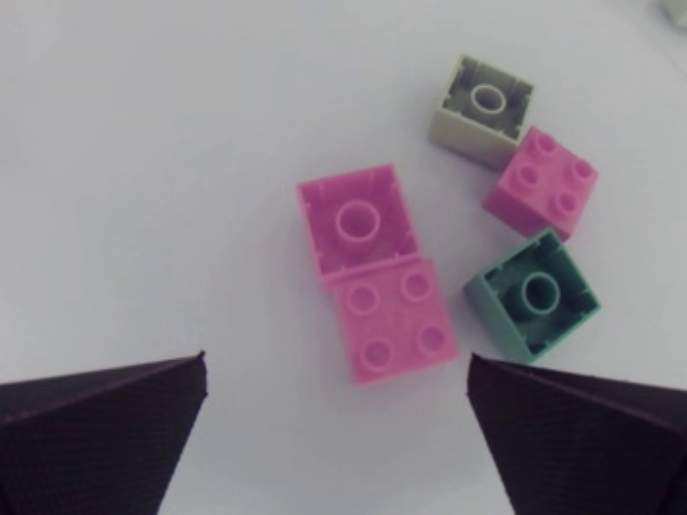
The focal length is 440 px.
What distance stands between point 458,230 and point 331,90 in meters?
0.08

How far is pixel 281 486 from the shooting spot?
0.422ft

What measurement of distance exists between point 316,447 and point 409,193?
0.09 meters

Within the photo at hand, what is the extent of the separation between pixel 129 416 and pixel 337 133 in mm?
130

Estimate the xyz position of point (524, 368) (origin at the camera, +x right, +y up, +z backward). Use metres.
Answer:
(0.037, -0.023, -0.083)

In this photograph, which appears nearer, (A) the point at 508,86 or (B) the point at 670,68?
(A) the point at 508,86

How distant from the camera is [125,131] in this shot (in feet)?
0.55

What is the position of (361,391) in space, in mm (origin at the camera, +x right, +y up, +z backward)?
(6, -43, -138)

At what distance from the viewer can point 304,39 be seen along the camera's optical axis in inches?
7.12

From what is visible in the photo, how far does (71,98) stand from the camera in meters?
0.17

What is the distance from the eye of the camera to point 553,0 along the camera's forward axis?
195 millimetres

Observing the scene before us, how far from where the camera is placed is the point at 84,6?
0.641 feet

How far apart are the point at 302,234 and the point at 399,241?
3.7cm

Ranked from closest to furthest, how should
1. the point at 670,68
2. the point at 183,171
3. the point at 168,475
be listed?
the point at 168,475, the point at 183,171, the point at 670,68

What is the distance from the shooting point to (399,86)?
17.3cm

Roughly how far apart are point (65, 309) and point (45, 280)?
0.02m

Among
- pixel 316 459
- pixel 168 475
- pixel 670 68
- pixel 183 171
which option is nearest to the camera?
pixel 168 475

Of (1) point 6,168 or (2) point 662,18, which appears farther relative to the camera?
(2) point 662,18

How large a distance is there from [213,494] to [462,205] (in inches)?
5.27

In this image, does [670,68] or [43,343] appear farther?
[670,68]

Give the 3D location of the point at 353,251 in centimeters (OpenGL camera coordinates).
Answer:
(0.3, 0.2, -13.2)

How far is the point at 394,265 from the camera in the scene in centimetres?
13.0

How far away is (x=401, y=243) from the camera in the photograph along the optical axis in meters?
0.13
